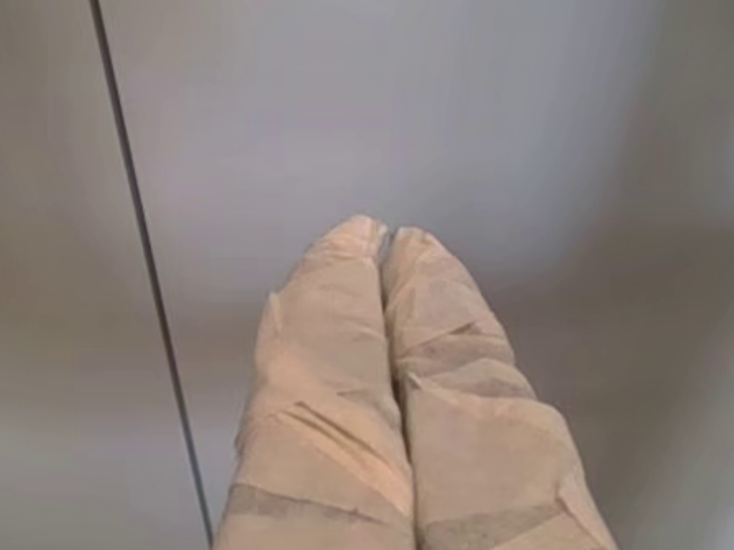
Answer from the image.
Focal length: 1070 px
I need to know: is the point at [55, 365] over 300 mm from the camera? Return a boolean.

True

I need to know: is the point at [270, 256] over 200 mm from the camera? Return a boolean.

True

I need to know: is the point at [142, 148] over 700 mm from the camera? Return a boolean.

False

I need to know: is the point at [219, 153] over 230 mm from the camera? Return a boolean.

True

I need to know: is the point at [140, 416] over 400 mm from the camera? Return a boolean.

True

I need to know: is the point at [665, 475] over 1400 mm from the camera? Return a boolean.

False

